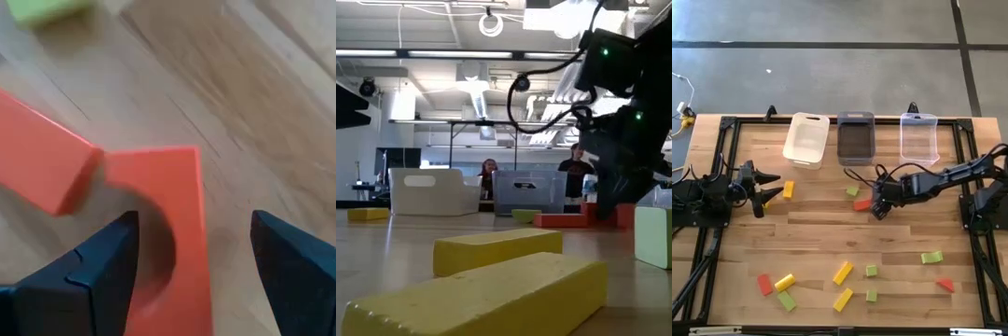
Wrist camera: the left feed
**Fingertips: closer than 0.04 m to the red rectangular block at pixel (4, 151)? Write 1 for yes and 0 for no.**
0

